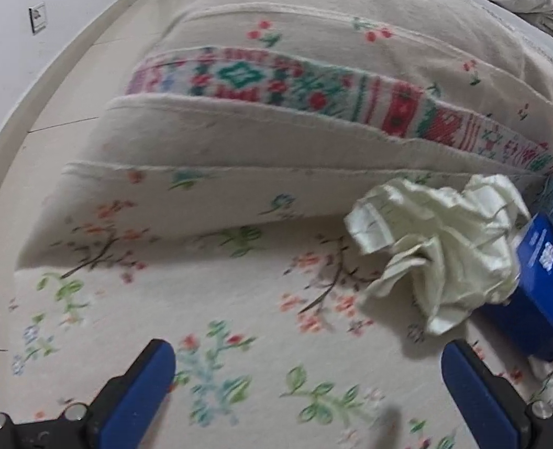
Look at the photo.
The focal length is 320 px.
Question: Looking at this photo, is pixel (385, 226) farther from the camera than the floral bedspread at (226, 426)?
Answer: Yes.

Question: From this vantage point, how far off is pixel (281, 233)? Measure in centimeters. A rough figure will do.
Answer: Close to 16 cm.

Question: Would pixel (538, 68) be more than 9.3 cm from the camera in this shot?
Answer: Yes.

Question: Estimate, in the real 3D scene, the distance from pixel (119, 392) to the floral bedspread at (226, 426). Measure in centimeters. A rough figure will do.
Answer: Best guess: 6 cm.

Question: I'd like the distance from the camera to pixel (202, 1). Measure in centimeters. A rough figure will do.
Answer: 12 cm.

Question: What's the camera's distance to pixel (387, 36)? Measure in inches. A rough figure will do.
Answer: Close to 5 in.

